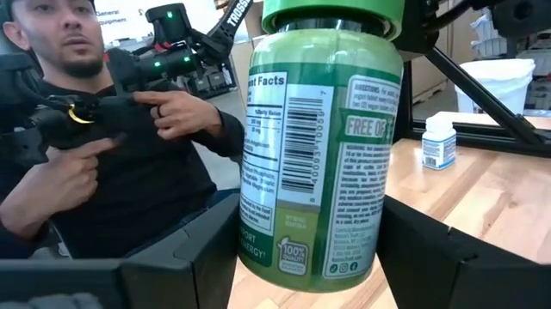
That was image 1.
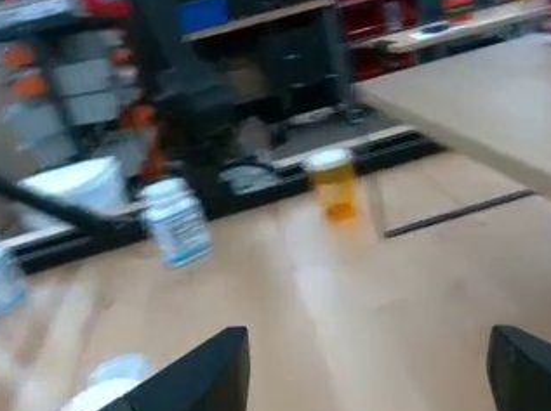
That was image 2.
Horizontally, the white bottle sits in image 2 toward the left.
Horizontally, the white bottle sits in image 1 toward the right.
